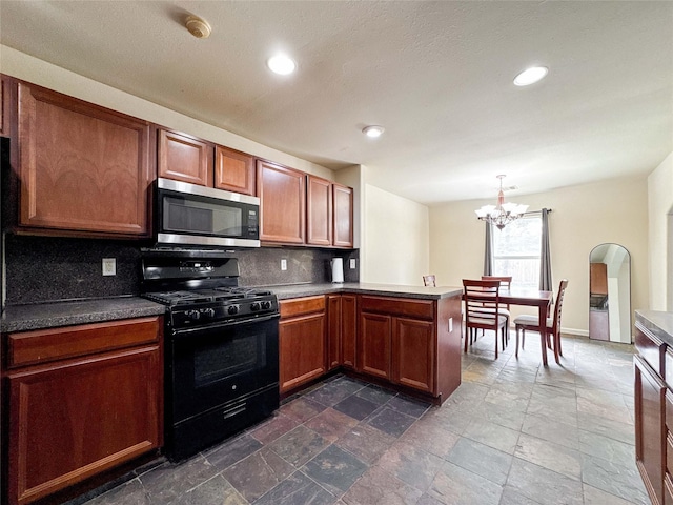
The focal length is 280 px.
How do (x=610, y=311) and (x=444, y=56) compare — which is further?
(x=610, y=311)

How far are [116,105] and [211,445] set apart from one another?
2441 mm

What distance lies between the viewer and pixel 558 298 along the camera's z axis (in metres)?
3.32

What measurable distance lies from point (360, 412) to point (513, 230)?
4.56 m

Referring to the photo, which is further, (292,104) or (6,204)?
(292,104)

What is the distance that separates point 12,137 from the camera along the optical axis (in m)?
1.48

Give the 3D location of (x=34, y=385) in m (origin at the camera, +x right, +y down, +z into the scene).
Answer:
(-1.39, 0.61, 1.31)

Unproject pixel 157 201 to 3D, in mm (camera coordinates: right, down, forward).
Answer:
(-1217, -346, 1926)

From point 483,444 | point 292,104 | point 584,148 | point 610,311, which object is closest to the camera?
point 483,444

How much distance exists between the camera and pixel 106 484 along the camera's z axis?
5.02ft

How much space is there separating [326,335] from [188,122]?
2269 millimetres

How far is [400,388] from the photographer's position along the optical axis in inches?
101

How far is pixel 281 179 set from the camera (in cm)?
278

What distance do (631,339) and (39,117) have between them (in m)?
6.61

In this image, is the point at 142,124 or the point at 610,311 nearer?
the point at 142,124

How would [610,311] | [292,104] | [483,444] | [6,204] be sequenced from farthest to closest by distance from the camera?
1. [610,311]
2. [292,104]
3. [483,444]
4. [6,204]

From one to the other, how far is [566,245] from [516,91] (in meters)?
3.80

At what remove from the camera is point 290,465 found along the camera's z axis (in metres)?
1.65

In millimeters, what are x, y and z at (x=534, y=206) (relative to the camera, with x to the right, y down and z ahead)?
(3453, -797, 4941)

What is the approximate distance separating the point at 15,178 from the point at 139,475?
174 centimetres

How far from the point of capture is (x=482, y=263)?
550 centimetres

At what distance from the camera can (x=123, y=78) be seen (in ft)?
6.27

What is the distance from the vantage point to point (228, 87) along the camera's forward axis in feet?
6.57
